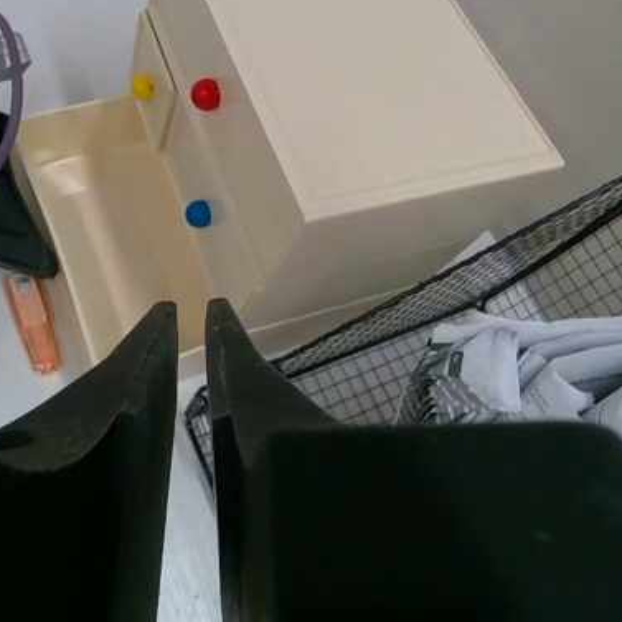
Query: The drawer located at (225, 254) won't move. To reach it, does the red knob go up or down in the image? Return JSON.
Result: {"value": "down"}
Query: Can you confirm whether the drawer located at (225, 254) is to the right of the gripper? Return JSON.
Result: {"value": true}
